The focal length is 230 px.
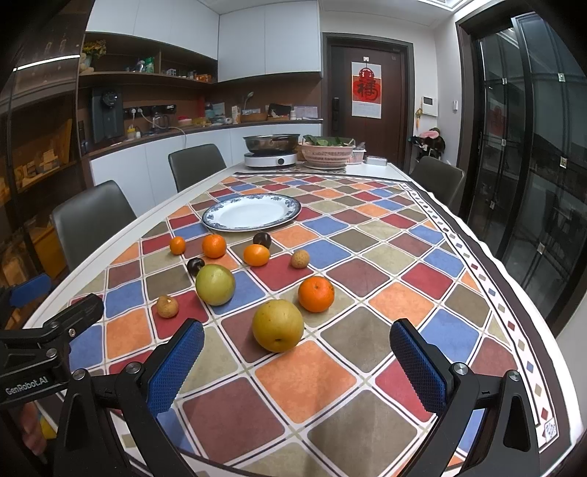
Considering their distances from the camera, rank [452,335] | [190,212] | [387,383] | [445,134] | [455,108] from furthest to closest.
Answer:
[445,134]
[455,108]
[190,212]
[452,335]
[387,383]

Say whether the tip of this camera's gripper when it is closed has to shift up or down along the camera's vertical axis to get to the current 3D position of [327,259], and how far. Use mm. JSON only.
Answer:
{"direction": "up", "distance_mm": 26}

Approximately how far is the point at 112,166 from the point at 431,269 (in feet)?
4.21

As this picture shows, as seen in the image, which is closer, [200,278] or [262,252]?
[200,278]

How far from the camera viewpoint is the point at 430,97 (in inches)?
65.01

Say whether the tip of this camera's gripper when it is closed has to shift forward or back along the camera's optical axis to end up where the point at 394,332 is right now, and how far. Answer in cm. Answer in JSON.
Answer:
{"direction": "back", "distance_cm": 2.6}

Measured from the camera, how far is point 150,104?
1.25m

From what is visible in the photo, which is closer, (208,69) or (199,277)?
(199,277)

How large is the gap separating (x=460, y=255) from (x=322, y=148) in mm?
658

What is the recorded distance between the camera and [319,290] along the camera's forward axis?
0.773 ft

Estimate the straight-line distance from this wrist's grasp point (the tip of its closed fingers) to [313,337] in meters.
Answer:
0.10

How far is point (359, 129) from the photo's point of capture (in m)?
2.16

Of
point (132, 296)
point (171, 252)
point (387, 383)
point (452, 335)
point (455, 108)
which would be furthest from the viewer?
point (455, 108)

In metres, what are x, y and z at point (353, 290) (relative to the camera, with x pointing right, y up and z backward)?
(0.072, -0.048, -0.279)

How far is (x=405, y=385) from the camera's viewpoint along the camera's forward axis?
162 mm

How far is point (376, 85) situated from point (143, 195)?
2436 mm

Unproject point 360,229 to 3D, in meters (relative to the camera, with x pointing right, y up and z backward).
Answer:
(0.123, 0.046, -0.428)

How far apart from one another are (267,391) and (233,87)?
2.66m

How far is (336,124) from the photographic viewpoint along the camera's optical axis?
85.46 inches

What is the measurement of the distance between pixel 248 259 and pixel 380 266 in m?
0.19

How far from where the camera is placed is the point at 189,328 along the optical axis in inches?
3.73

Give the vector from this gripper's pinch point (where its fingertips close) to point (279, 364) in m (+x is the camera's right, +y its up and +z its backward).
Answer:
(-0.018, -0.067, -0.062)

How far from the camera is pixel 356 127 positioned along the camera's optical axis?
2.15 m

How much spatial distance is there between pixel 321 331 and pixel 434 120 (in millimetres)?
2583

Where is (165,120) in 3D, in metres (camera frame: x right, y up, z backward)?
(-1.062, 1.073, -1.372)

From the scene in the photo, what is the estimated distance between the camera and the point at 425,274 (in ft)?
0.99

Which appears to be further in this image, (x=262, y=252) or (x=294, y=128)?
(x=294, y=128)
